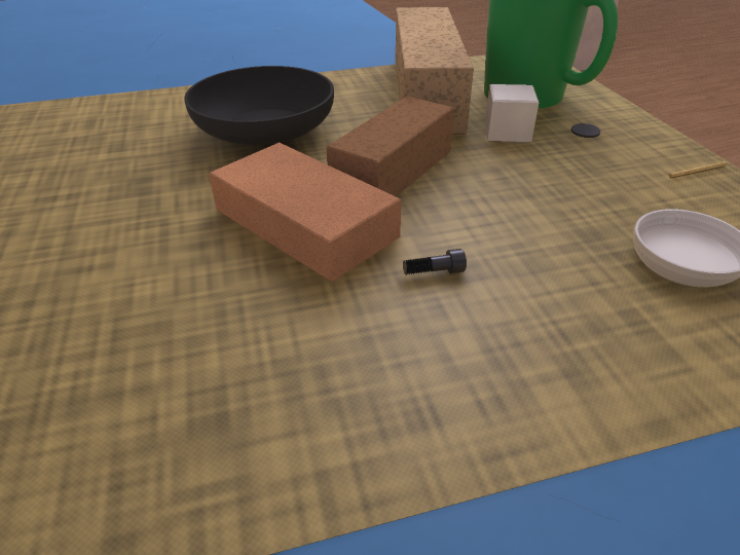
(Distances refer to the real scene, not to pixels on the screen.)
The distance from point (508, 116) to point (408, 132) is 0.092 meters.
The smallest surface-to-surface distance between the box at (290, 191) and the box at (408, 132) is 0.005 meters.
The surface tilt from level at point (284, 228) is 90°.
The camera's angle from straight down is 50°.
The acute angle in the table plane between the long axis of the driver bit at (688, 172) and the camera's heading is 71°.
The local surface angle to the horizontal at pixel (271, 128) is 80°.
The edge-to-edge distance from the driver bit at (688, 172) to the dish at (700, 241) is 0.062 meters.
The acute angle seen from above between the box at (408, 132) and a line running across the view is 56°.
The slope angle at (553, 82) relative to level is 86°.
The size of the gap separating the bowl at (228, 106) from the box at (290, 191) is 0.022 meters.
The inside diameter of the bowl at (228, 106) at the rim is 0.103 meters.
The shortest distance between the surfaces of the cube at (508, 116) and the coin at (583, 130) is 0.032 meters.
